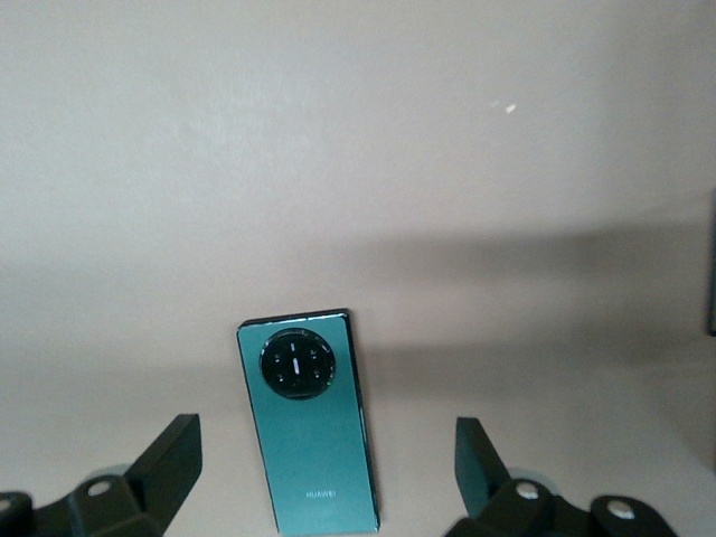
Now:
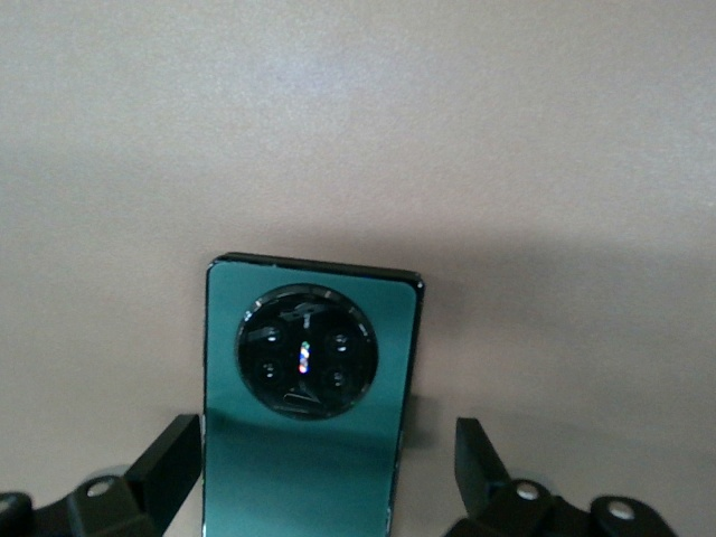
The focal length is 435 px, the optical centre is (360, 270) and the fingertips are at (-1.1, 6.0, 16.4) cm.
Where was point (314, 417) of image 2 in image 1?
[309, 397]
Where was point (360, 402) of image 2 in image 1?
[332, 383]
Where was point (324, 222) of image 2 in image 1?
[290, 290]
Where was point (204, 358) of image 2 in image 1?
[244, 379]
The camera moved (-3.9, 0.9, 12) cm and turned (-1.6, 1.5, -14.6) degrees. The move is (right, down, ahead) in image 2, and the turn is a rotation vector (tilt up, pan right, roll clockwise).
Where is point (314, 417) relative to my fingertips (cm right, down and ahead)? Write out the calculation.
In image 1: (309, 397)
Lens distortion: small
With the camera's turn undone = (309, 397) rotated by (1.6, -1.5, 14.6) degrees = (269, 366)
Disparity in y = 366 − 417 = -51 px
Pixels from centre = 366 − 270 = 96 px
Depth = (focal length × move down − pixels from centre × move ahead) / disparity = (435 × 0.9 − 96 × 12) / (-51) = (391.5 − 1152) / (-51) = -760.5 / (-51) = 14.9 cm
Right of the camera = (x − centre x) × depth / focal length = (314 − 360) × 14.9 / 435 = -1.6 cm
Down from the camera = (y − centre y) × depth / focal length = (417 − 270) × 14.9 / 435 = 5.0 cm
Offset = (right, down, depth) − fingertips = (-1.6, 5.0, 14.9) − (-1.1, 6.0, 16.4) = (-0.5, -1.0, -1.5) cm
Between the fingers? maybe
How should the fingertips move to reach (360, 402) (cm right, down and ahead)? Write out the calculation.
In image 1: (332, 383)
Lens distortion: small
With the camera's turn undone = (332, 383) rotated by (1.6, -1.5, 14.6) degrees = (295, 358)
Disparity in x = 295 − 360 = -65 px
Pixels from centre = 295 − 360 = -65 px
Depth = (focal length × move right − pixels from centre × move ahead) / disparity = (435 × (-3.9) − (-65) × 12) / (-65) = (-1696.5 − (-780)) / (-65) = -916.5 / (-65) = 14.1 cm
Right of the camera = (x − centre x) × depth / focal length = (360 − 360) × 14.1 / 435 = 0.0 cm
Down from the camera = (y − centre y) × depth / focal length = (402 − 270) × 14.1 / 435 = 4.3 cm
Offset = (right, down, depth) − fingertips = (0.0, 4.3, 14.1) − (-1.1, 6.0, 16.4) = (1.1, -1.7, -2.3) cm
Between the fingers? no
